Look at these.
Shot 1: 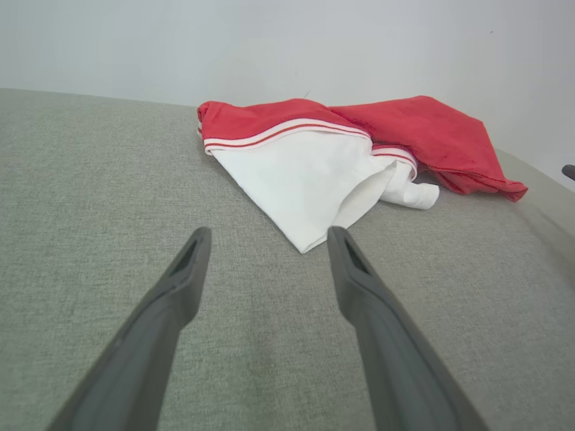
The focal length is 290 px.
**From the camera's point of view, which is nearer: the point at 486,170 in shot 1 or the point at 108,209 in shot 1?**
The point at 108,209 in shot 1.

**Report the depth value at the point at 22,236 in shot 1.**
15.7 cm.

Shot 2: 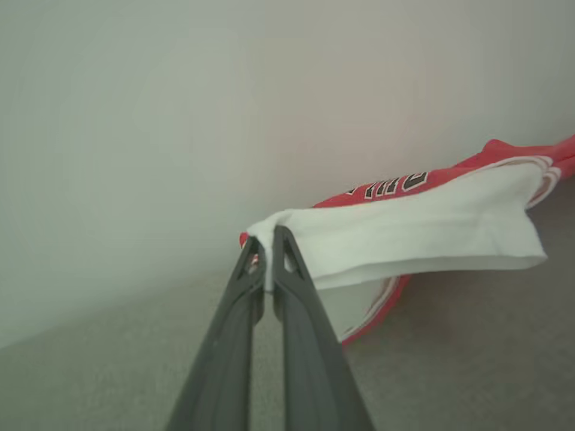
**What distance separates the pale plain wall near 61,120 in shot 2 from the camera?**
29.7 cm.

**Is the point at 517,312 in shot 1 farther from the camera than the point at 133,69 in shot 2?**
No.

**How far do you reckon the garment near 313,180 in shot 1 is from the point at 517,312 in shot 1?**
18.5 cm.

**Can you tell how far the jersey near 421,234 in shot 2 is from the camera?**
12.6 cm.

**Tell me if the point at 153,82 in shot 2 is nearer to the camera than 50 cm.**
Yes.

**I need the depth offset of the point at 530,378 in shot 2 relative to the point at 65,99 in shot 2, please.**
-13.7 cm.

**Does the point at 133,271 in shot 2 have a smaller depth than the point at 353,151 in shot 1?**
No.

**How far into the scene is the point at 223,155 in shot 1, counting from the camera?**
24.7 cm.

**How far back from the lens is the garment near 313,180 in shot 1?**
24.3 cm.

